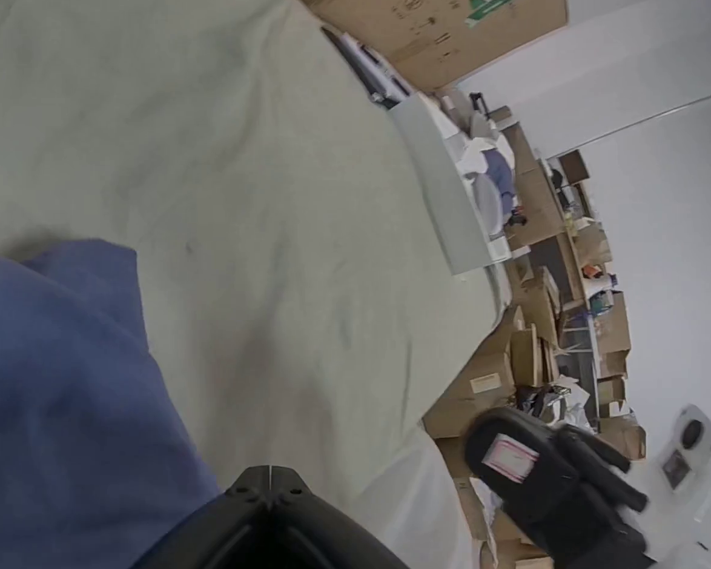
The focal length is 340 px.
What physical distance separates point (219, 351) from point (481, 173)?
0.555 m

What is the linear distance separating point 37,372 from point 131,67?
0.648 feet

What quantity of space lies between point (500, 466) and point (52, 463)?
0.601ft

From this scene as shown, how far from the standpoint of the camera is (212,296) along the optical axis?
0.554ft

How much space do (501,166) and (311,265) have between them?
32.37 inches

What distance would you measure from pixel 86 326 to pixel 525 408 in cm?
117.9

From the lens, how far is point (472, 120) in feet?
2.960

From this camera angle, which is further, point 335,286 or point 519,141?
point 519,141

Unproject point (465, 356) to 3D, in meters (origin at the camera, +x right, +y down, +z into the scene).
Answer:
(0.154, 0.094, 0.459)

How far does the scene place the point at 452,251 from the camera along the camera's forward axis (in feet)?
1.638

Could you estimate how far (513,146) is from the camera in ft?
4.485

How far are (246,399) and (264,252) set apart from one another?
91 millimetres

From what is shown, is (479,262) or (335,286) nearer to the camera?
(335,286)

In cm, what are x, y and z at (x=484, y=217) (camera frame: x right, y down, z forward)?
(21.1, -10.9, 53.5)

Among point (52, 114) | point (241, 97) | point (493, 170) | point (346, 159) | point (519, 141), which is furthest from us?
point (519, 141)

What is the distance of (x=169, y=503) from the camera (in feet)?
0.344

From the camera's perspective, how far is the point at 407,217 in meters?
0.423

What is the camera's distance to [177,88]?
7.41 inches

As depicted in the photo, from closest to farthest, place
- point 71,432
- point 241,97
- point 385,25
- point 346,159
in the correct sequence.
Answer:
point 71,432 < point 241,97 < point 346,159 < point 385,25

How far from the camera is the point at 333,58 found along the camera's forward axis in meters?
0.435

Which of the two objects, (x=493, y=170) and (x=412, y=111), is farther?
(x=493, y=170)

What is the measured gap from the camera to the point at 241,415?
16.1cm

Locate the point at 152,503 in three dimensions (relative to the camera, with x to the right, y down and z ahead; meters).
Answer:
(-0.077, 0.087, 0.100)
